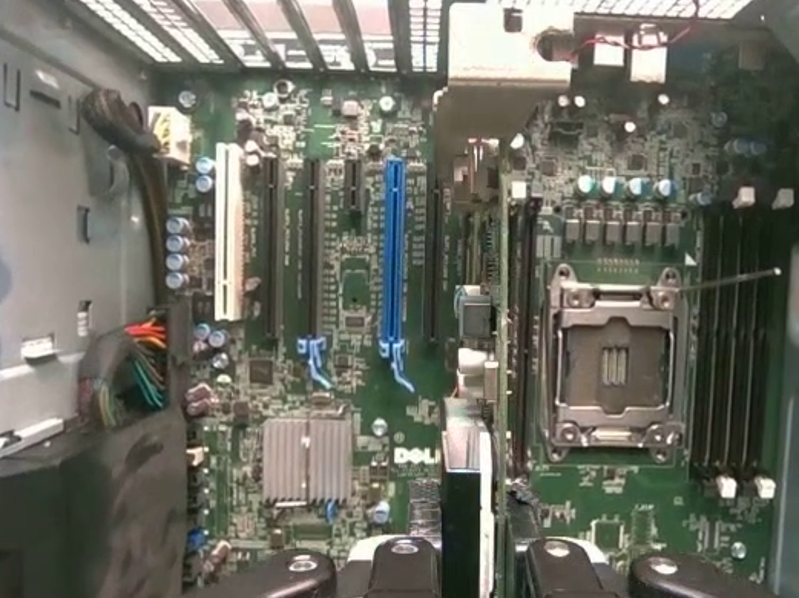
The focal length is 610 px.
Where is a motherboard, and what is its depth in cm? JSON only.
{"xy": [342, 276], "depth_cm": 30.9}
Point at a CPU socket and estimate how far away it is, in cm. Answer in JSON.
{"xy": [612, 371], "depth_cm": 31.3}
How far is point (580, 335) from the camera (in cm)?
31.1
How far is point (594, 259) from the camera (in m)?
0.31
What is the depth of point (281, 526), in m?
0.32
